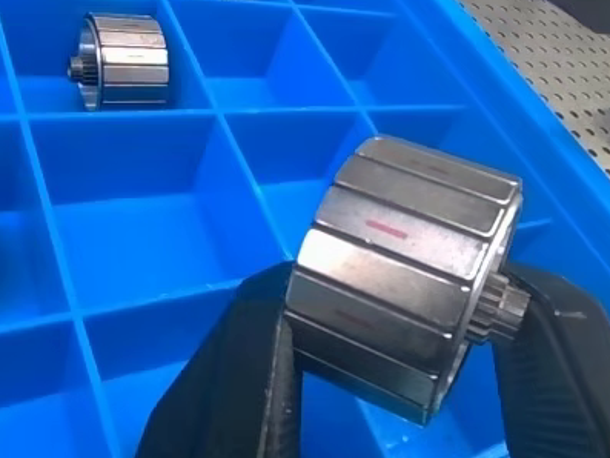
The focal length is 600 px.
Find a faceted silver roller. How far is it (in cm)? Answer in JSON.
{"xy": [398, 285], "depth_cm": 7.5}
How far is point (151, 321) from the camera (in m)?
0.136
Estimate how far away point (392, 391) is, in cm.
7.8
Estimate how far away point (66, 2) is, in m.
0.183
